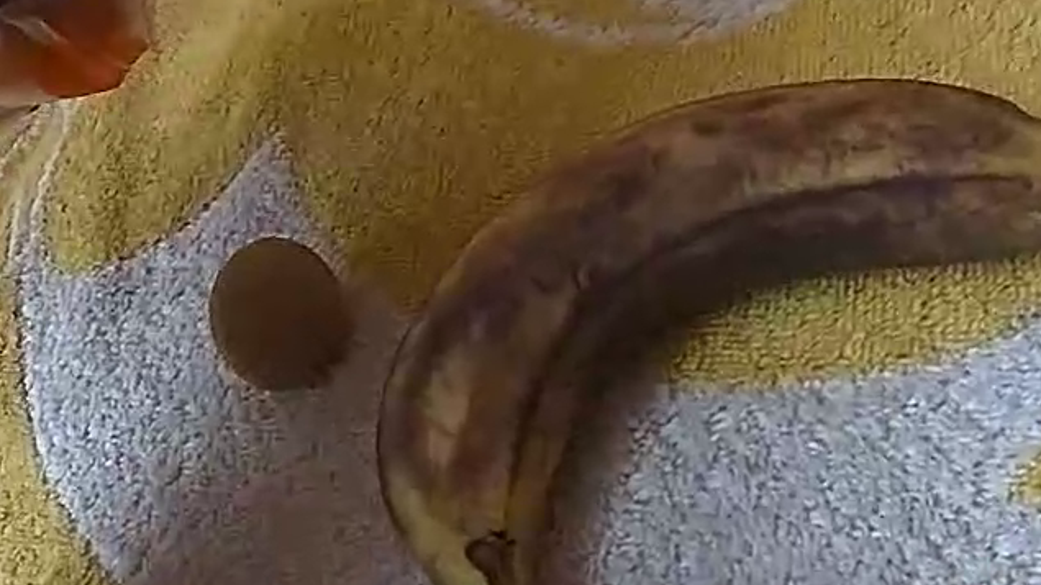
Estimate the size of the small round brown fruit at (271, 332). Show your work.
Actual size ≈ 2.8 cm
Opposite edges: (242, 382), (319, 254)
Apparent size = √((319 − 242)² + (382 − 254)²) = 149 px
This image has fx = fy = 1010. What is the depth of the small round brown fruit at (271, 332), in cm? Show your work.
Depth = focal length × actual size ÷ apparent size = 1010 × 2.8 ÷ 149 = 19.0 cm
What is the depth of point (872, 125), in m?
0.137
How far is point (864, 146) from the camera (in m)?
0.137
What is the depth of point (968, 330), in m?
0.143
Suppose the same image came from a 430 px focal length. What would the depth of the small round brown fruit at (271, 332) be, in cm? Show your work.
Depth = focal length × actual size ÷ apparent size = 430 × 2.8 ÷ 149 = 8.1 cm
